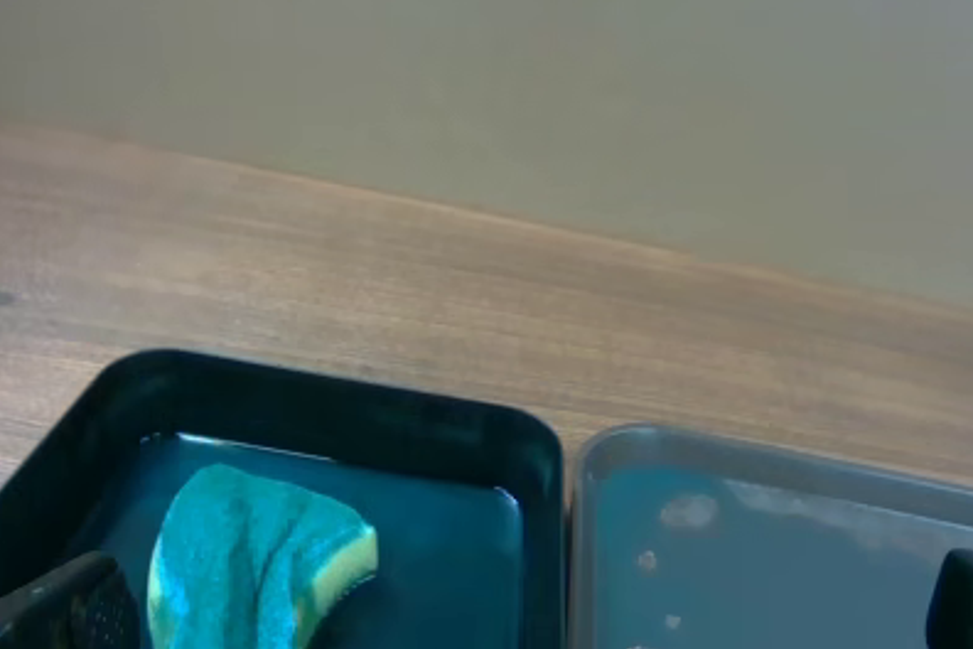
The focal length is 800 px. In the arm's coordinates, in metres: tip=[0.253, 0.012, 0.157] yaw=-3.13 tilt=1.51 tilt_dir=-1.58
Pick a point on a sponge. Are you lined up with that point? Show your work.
Sponge: pixel (264, 556)
Where the gripper would land, going straight down: below the picture
Error right in the picture ≈ -0.063 m
Error up in the picture ≈ 0.125 m
Picture right, in the arm's axes = (cos(yaw), sin(yaw)) = (cos(-3.13), sin(-3.13)) = (-1.000, -0.012)
Picture up, in the arm's axes = (-sin(yaw), cos(yaw)) = (0.012, -1.000)
Move = error right · picture right + error up · picture up = -0.063 · (-1.000, -0.012) + 0.125 · (0.012, -1.000) = (0.065, -0.124) m
New position = tip + move = (0.253, 0.012) + (0.065, -0.124) = (0.318, -0.112) m
Length of the move = √(0.065² + (-0.124)²) = 0.140 m
Lined up (within 0.02 m)? 0.140 ≥ 0.02, so no
